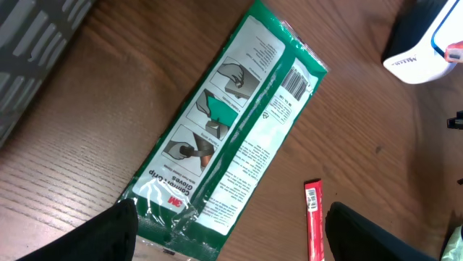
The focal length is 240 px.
### After a 37cm push forward along its pointing axis, is the end effector still shy of the white barcode label at <311, 193>?
nope

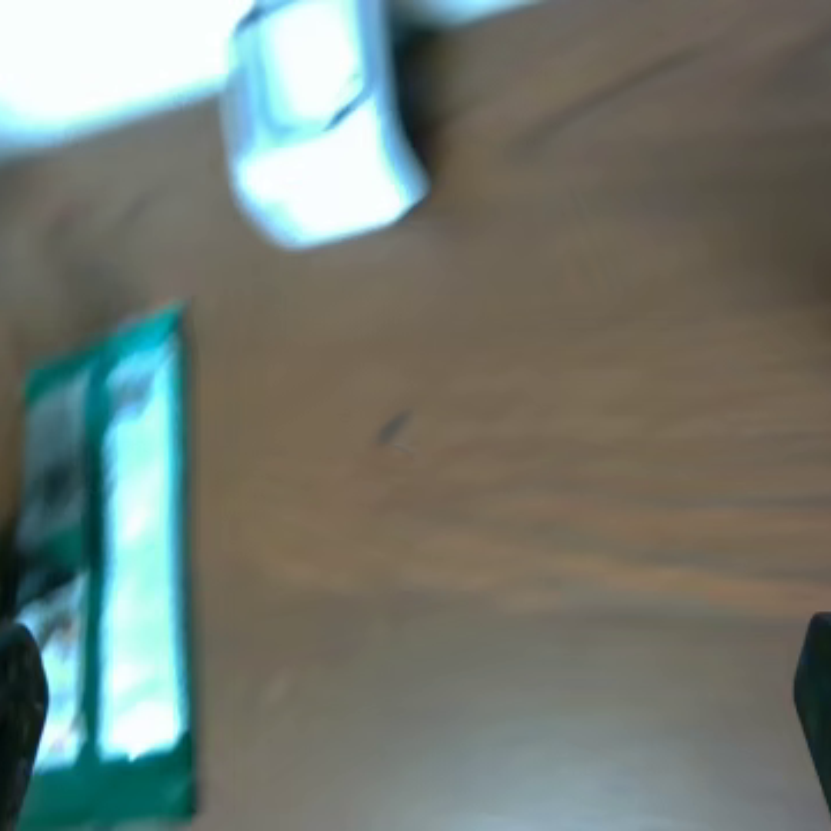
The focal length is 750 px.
### After a 20cm push forward along its pointing axis, is the end effector still shy of the pale green packet at <102, 520>?
yep

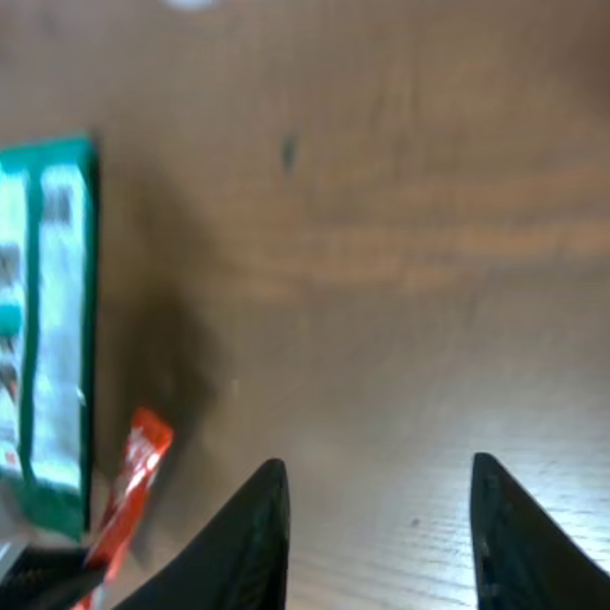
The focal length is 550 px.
### After a 10cm push forward along its pointing axis, is the end effector still shy of the red stick packet at <149, 432>?
yep

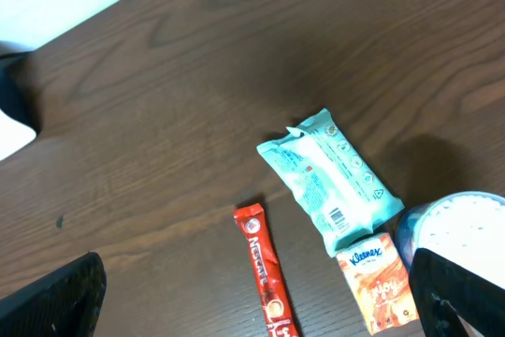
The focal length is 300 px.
### After a 40cm push forward along its pointing axis, is the end effector still shy of the red stick packet at <249, 215>?
nope

